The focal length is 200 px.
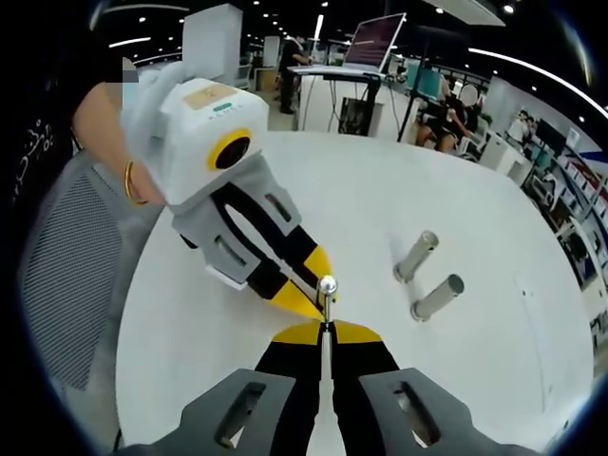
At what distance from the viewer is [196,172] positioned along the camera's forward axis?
0.080m

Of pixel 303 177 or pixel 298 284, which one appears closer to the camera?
pixel 298 284

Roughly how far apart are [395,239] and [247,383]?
0.237 m

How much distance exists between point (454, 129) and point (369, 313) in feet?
7.904

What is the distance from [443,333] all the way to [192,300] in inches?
10.27

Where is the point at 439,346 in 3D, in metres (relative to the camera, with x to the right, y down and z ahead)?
(0.126, 0.117, 0.154)

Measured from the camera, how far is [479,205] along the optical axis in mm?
342

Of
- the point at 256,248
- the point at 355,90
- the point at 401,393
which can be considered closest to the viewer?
the point at 401,393

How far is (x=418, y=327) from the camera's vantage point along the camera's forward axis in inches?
6.66

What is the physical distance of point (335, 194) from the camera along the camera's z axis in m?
0.295

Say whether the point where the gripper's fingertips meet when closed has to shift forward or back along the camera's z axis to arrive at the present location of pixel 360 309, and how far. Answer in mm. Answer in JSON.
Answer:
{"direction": "forward", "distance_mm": 55}

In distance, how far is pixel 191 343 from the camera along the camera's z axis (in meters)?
0.136

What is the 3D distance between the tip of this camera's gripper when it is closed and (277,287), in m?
0.039

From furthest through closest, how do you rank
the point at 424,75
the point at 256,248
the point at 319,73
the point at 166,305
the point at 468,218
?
the point at 424,75, the point at 319,73, the point at 468,218, the point at 166,305, the point at 256,248

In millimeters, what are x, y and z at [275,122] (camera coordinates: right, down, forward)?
(-601, -1591, 2569)

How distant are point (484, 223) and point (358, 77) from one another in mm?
489

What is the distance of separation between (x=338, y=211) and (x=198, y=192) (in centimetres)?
19.7

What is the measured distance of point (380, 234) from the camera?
9.83 inches

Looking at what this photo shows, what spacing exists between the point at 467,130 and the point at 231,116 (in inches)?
102.26

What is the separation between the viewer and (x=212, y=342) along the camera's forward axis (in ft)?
0.466

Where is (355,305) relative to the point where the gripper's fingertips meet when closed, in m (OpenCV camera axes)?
(0.034, 0.009, 0.058)

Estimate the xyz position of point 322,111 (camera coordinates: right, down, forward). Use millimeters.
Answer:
(54, -1095, 1603)

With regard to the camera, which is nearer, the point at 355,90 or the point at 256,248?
the point at 256,248

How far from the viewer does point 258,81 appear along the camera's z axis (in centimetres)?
347.8

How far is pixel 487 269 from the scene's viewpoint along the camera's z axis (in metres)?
0.225

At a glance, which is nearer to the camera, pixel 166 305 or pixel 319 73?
pixel 166 305

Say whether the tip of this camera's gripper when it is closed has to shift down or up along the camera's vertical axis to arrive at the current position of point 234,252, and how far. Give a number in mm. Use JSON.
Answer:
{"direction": "up", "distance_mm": 49}
